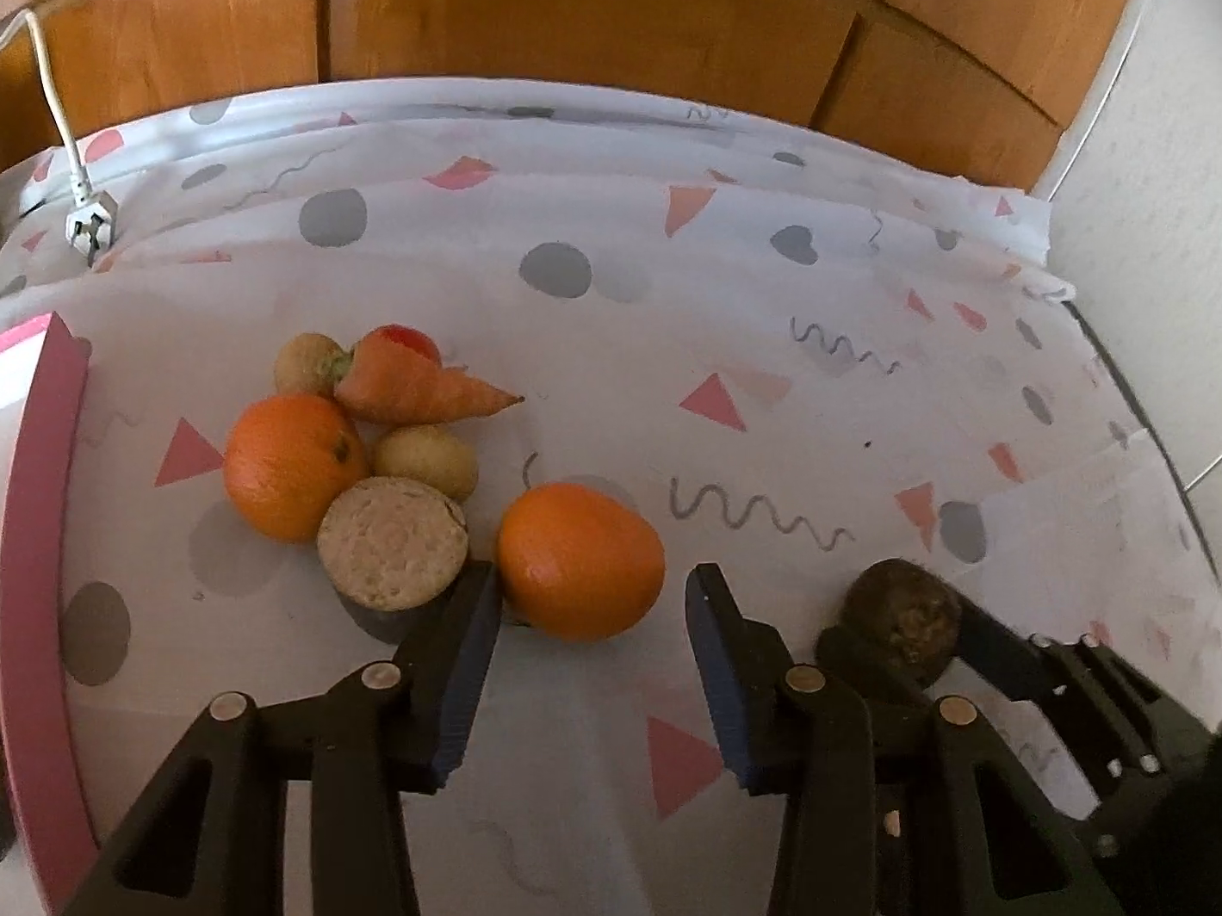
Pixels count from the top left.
To close the gap between the orange seen at 580,564 and the dark round brown fruit seen at 901,607 by moving only the dark round brown fruit seen at 901,607, which way should the arm slide it in the image, right or left? left
From the camera's view, the orange seen at 580,564 is not on which side of the dark round brown fruit seen at 901,607: right or left? right
